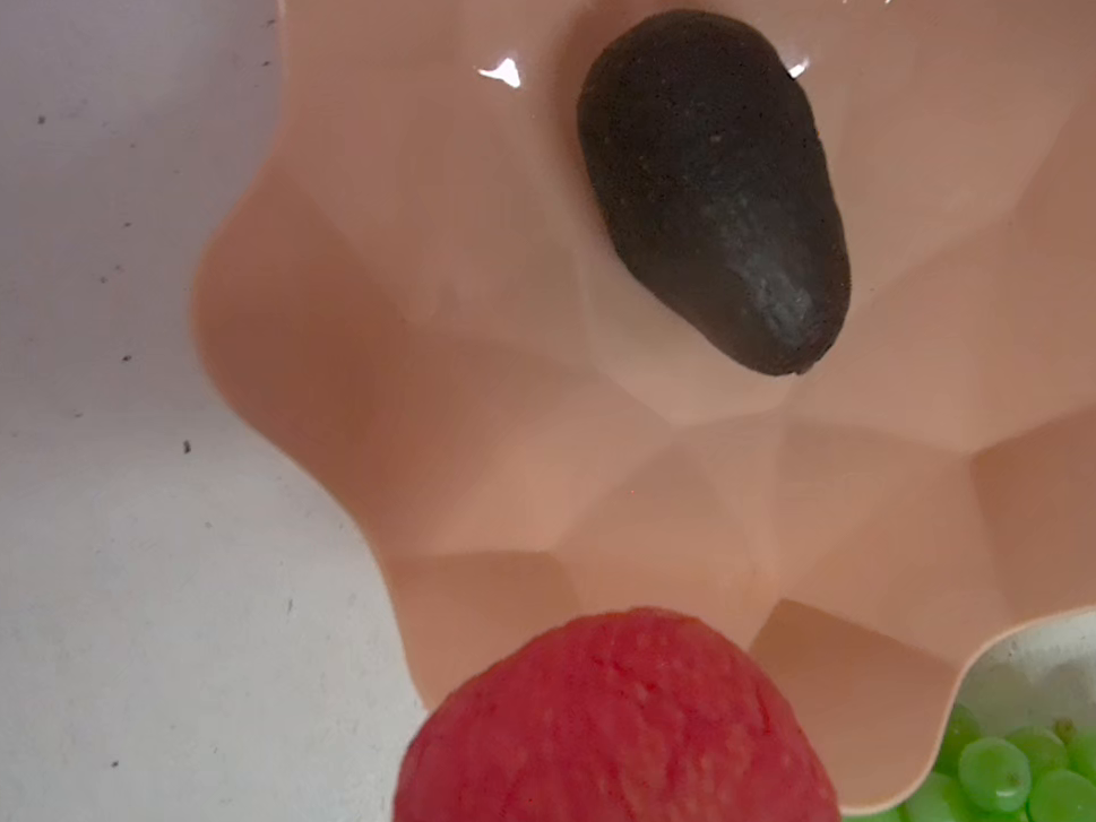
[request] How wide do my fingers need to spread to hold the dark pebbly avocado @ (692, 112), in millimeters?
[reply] roughly 58 millimeters
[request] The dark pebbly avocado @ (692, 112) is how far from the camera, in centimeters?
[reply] Maybe 18.3 centimeters.
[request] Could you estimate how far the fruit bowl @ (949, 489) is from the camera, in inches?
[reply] It's 9.0 inches away.
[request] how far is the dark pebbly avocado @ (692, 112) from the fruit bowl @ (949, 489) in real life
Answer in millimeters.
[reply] 127 millimeters
